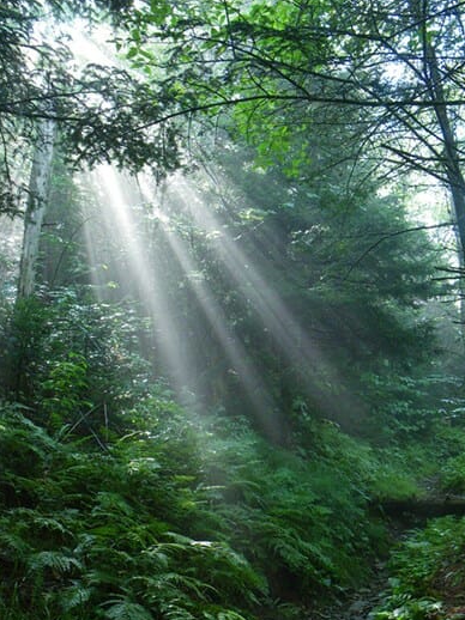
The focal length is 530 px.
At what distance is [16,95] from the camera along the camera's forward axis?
5990 millimetres

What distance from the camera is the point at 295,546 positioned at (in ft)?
22.9

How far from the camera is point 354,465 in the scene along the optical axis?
42.4 feet

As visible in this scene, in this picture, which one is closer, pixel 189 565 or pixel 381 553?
pixel 189 565

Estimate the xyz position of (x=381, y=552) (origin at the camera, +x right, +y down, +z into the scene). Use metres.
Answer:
(2.73, 4.44, 9.40)

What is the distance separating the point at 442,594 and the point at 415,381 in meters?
15.4

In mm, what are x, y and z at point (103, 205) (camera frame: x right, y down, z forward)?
(-4055, -3289, 16791)

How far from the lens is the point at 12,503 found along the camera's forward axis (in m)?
5.06

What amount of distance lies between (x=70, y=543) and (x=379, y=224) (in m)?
9.32

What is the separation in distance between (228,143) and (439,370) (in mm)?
17380

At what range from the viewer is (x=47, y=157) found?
12.9 metres

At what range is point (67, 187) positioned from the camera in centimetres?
1622

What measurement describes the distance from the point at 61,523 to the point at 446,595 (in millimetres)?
4070

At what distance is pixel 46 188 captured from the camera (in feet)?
42.4

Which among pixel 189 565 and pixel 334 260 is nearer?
pixel 189 565

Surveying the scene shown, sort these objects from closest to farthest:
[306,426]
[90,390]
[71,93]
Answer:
[71,93] → [90,390] → [306,426]

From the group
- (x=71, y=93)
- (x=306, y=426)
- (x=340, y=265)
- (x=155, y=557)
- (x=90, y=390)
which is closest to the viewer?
(x=155, y=557)

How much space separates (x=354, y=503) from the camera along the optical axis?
34.1 ft

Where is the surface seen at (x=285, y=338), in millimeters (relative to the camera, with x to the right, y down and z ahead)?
(1178, 628, 11566)

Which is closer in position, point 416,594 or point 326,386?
point 416,594

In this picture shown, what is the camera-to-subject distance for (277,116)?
576 cm

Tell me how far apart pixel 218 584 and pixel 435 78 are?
19.7 feet

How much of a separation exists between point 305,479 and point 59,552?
6340 mm
